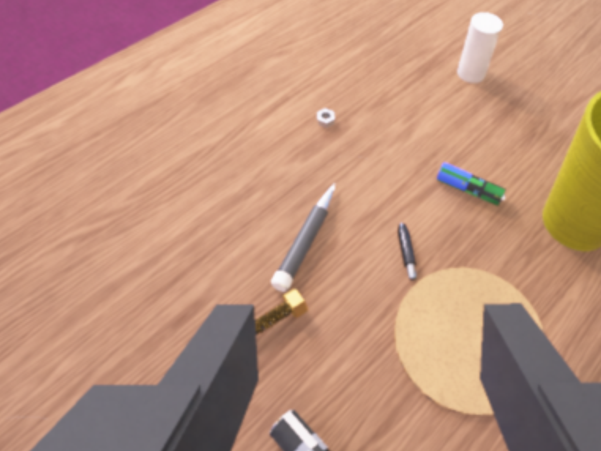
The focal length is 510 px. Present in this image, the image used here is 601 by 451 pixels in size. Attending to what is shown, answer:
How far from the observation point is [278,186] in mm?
384

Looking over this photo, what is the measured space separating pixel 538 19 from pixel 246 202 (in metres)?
0.348

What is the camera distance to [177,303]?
0.337 metres

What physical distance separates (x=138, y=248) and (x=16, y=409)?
11.2 cm

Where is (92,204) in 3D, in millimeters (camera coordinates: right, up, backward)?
(-143, 15, -381)

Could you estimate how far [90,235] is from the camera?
36.7cm

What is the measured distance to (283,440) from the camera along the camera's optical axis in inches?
10.81

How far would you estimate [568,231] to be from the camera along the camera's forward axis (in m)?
0.331

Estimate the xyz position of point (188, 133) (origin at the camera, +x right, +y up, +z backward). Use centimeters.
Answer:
(-8.5, 7.2, -41.4)

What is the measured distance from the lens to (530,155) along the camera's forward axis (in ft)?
1.284

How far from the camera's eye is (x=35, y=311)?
0.339 meters

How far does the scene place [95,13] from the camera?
5.664 ft
